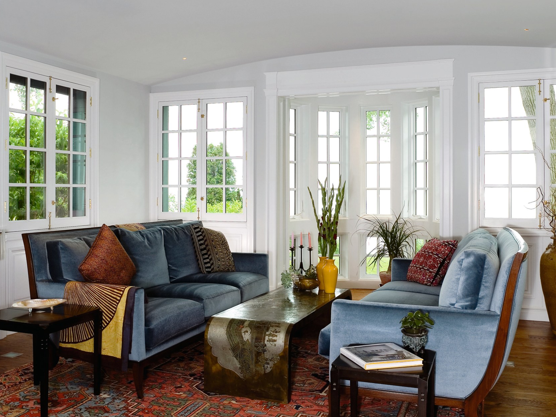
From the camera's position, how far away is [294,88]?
20.4 ft

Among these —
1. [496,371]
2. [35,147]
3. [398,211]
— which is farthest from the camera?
[398,211]

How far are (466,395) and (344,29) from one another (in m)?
3.41

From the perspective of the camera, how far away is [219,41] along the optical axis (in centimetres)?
539

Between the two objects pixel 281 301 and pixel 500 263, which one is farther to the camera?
pixel 281 301

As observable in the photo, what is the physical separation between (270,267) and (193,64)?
227 cm

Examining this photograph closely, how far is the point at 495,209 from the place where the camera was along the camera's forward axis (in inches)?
224

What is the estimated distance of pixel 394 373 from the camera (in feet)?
7.98

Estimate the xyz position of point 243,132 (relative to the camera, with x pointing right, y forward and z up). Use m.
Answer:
(-0.38, 6.42, 0.83)

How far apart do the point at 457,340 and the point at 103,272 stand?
221cm

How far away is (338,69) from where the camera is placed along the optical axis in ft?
19.8

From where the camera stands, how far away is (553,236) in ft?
17.0

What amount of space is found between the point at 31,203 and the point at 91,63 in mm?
1478

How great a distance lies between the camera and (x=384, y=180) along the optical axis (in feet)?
24.8

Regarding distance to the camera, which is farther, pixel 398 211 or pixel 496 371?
pixel 398 211

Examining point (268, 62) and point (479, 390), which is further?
point (268, 62)

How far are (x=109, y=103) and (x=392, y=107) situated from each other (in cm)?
349

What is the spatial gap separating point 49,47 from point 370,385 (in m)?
3.92

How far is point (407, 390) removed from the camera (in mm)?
2768

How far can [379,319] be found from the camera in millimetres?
2871

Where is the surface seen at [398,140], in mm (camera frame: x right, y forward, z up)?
(1494, 7481, 843)

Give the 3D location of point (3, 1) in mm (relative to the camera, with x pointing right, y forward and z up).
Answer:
(-1876, 4002, 1411)

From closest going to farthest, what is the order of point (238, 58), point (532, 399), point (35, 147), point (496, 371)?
point (496, 371) < point (532, 399) < point (35, 147) < point (238, 58)
